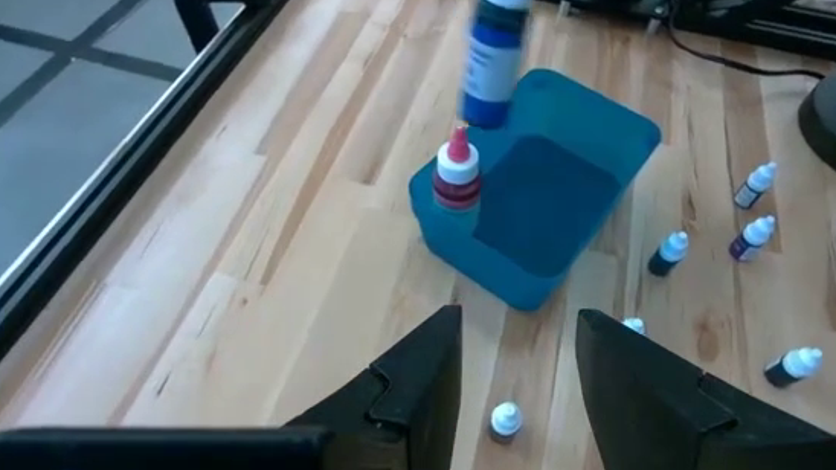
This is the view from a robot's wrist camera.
In the picture, does the path from the pink-topped food coloring bottle located at 456,174 to the blue-capped food coloring bottle located at 493,46 go down or up?
Up.

In the camera view, which horizontal direction from the pink-topped food coloring bottle located at 456,174 is the gripper in?
Right.

